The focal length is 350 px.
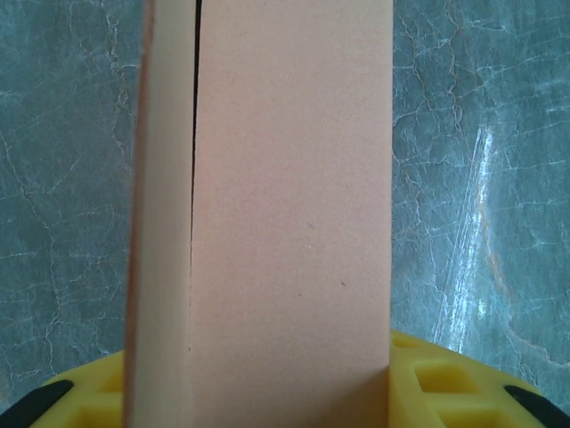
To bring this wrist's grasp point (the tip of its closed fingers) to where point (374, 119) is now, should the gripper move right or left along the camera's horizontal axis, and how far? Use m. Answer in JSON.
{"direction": "right", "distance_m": 0.017}

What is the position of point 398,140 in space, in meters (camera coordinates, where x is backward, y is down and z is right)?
(-0.174, -0.037, 0.059)

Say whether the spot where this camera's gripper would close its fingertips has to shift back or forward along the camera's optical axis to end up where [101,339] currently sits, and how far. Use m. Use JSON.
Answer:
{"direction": "forward", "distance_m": 0.075}

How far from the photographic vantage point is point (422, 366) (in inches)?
2.74

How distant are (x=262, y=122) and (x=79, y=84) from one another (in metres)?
0.150

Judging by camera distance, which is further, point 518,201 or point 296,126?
point 518,201

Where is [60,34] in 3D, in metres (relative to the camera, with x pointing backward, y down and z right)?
(-0.173, -0.090, -0.110)

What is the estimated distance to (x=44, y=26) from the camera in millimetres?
173

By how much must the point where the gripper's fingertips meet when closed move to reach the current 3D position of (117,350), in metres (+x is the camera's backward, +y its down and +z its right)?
(-0.075, 0.031, -0.081)

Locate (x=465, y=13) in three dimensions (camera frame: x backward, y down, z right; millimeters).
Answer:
(-177, -103, 94)

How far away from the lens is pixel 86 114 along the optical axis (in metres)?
0.172

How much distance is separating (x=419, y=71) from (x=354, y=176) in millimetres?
138

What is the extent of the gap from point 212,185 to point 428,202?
0.452 feet

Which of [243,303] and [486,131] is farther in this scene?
[486,131]

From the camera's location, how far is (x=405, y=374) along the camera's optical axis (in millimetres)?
67

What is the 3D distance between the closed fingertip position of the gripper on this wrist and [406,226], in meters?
0.104

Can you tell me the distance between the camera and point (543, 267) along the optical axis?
17.4 cm

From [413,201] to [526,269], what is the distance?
0.218 ft

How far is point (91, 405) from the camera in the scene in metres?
0.057

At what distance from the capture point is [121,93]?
0.173 m

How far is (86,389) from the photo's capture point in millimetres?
61

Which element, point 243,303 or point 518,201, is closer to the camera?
point 243,303

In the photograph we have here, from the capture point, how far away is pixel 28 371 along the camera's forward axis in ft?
0.549

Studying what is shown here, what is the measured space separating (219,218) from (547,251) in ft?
0.596

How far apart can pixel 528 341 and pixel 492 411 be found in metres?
0.151
